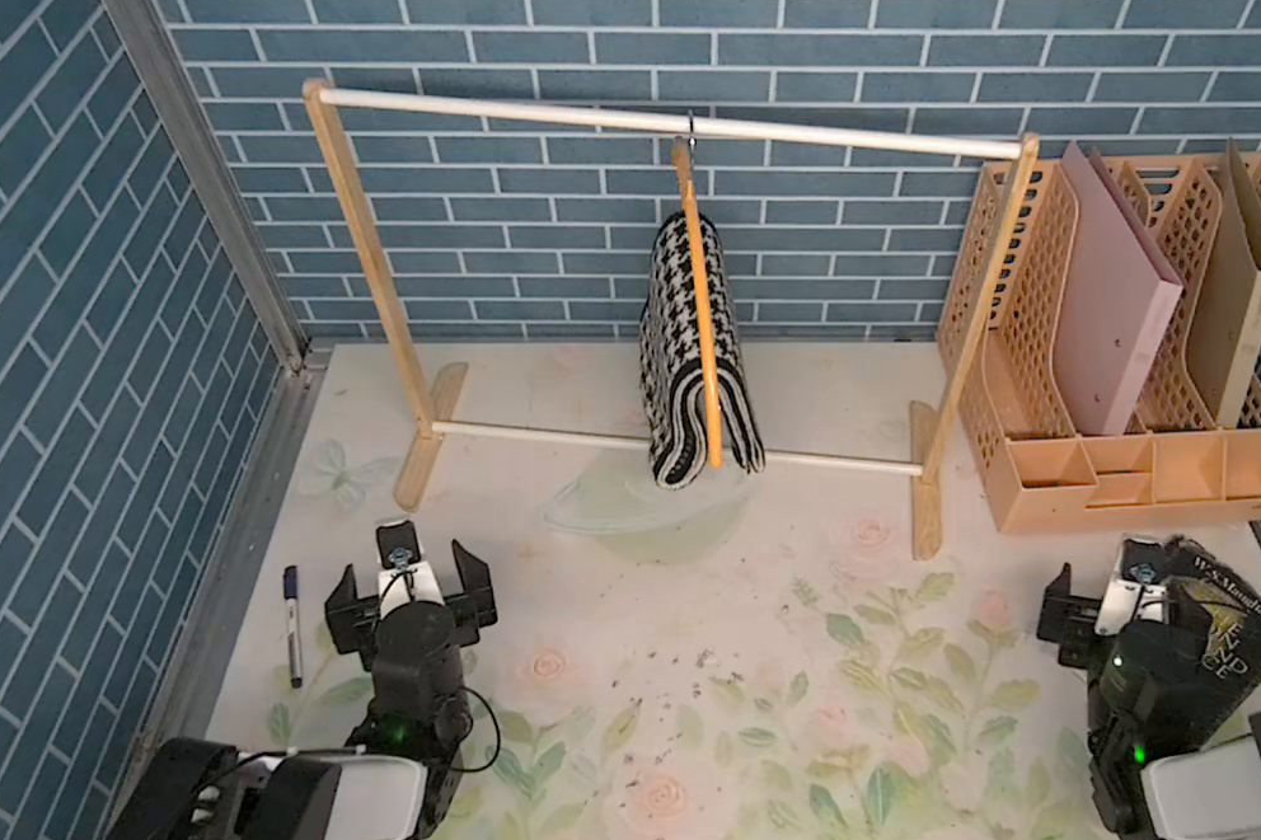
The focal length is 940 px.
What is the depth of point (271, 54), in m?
0.961
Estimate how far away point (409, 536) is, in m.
0.766
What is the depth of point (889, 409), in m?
1.171
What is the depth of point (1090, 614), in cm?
84.0
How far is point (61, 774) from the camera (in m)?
0.825
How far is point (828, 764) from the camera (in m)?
0.885
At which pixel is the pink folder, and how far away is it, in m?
(1121, 292), 0.890 m
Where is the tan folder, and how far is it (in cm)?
(1243, 276), 90.1 cm
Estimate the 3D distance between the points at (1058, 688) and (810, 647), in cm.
24.9
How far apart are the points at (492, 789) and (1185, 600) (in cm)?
66.1
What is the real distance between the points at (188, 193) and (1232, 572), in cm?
121.7
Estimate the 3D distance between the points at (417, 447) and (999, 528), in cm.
68.4
